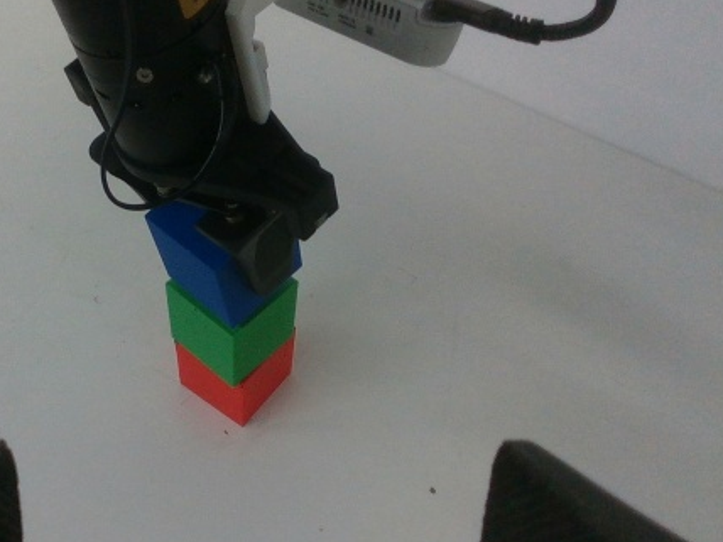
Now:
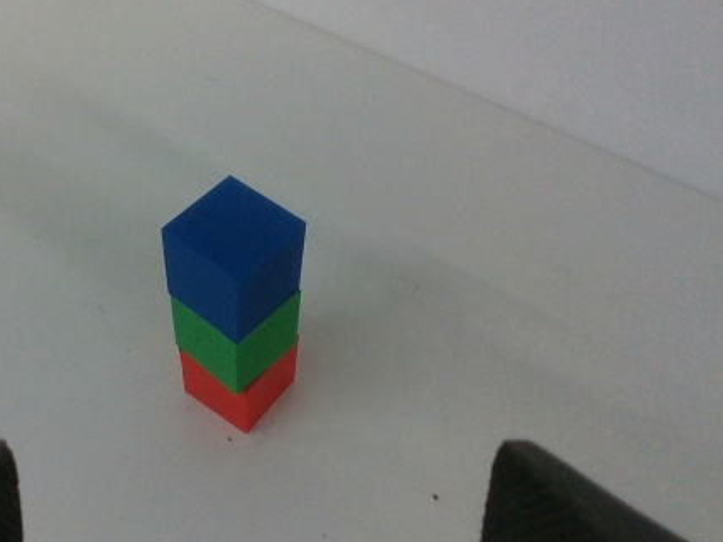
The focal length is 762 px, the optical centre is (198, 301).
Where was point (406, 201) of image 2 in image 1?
[405, 192]
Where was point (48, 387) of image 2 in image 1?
[42, 379]
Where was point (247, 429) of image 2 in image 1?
[243, 422]
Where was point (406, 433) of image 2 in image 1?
[403, 425]
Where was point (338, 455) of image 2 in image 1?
[335, 448]
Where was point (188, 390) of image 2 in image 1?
[184, 383]
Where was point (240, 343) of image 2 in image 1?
[237, 335]
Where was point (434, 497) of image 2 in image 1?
[432, 490]
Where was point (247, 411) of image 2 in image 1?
[243, 403]
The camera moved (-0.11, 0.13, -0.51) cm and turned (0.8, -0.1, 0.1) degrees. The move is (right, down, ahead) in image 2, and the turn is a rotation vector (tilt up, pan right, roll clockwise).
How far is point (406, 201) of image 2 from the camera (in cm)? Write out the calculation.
Match in image 1: (405, 192)
Lens distortion: small
Without the rotation = (405, 192) rotated by (-0.8, 0.1, -0.1) degrees = (406, 202)
Disparity in y = 202 - 201 = 1 px, too small to triangulate
Depth ~ 58.1 cm
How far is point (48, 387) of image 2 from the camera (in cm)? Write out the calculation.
Match in image 1: (42, 379)
Lens distortion: small
Without the rotation = (42, 379) rotated by (-0.8, 0.1, -0.1) degrees = (43, 390)
Disparity in x = 43 - 48 = -5 px, too small to triangulate
Depth ~ 47.7 cm
